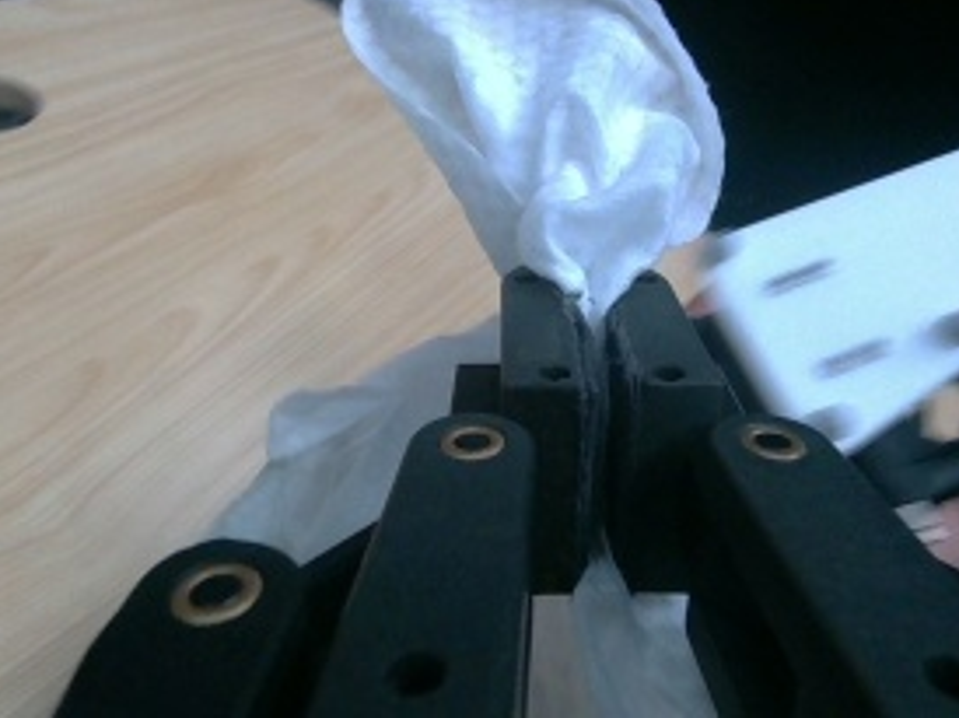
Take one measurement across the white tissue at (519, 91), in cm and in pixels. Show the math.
Real span ≈ 4.0 cm
Edge pixels: (432, 149), (654, 3)
Span in the image = √((654 − 432)² + (149 − 3)²) = 266 px
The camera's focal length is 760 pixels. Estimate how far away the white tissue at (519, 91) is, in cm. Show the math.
Distance from the camera = focal length × real span ÷ span in the image = 760 × 4.0 ÷ 266 = 11.4 cm
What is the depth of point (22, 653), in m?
0.210
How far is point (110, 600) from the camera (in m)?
0.226
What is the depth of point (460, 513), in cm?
6.3
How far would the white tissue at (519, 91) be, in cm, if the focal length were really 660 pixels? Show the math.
Distance from the camera = focal length × real span ÷ span in the image = 660 × 4.0 ÷ 266 = 9.9 cm
